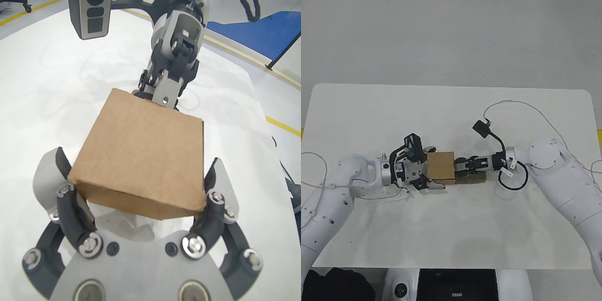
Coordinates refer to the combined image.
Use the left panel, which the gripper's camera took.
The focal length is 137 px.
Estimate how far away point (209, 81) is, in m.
0.342
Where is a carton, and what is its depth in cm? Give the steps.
Location: (143, 154)
Endpoints: (86, 139), (203, 181)
Size in pixels = √((203 - 86)² + (181 - 139)²) = 124 px
Actual size ≈ 8.3 cm
Distance from the camera = focal length × actual size / size in pixels = 137 × 8.3 / 124 = 9.2 cm
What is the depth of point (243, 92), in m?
0.372
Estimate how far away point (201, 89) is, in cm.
30.9
